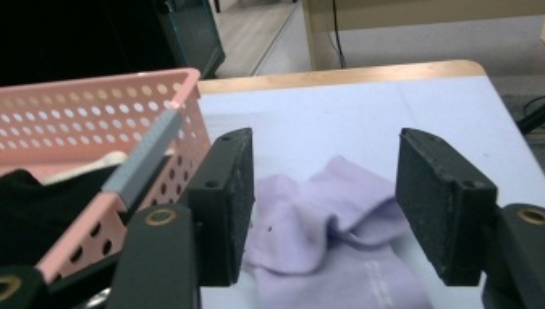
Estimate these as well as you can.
**Farther one, the lilac sock located at (x=337, y=246) or the basket located at (x=78, y=130)?**
the basket

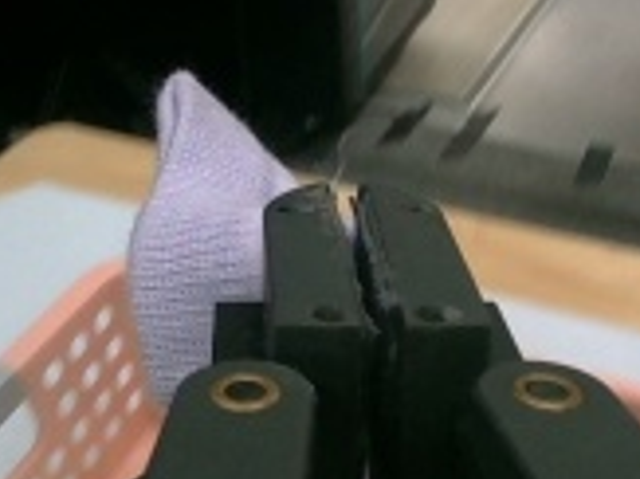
**Farther one, pixel (x=225, y=41) or the lavender sock located at (x=202, y=237)?**
pixel (x=225, y=41)

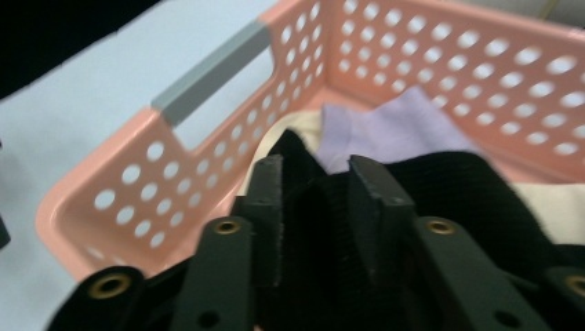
**Farther one, the black sock located at (x=447, y=192) or pixel (x=66, y=146)?**
pixel (x=66, y=146)

